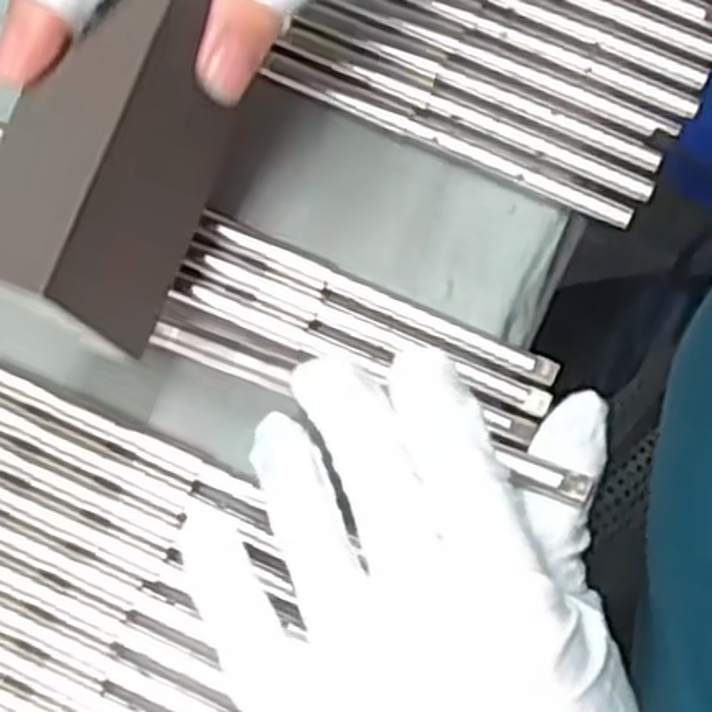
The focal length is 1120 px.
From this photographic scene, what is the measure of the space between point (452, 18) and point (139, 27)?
0.12m

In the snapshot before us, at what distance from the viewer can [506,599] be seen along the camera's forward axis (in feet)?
0.84

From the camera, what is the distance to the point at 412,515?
27.2 centimetres

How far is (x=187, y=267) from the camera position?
0.33m

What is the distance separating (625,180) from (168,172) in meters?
0.14

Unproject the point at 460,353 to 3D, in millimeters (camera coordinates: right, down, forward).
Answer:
(31, -1, 326)

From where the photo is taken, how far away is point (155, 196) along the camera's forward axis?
13.05 inches

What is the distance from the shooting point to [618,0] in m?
0.35

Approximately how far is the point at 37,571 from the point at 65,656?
0.083 ft

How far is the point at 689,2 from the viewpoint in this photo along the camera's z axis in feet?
1.13

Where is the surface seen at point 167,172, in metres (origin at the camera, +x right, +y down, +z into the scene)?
(-0.056, -0.055, 0.334)

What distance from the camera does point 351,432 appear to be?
0.945ft

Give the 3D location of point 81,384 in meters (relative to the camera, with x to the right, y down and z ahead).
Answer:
(-0.082, 0.009, 0.333)

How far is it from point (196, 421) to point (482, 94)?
0.433 feet

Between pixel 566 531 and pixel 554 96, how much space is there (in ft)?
0.46

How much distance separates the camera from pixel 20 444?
0.33m

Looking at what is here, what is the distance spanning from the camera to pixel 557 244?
33.9 centimetres

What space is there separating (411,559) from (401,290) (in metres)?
0.10
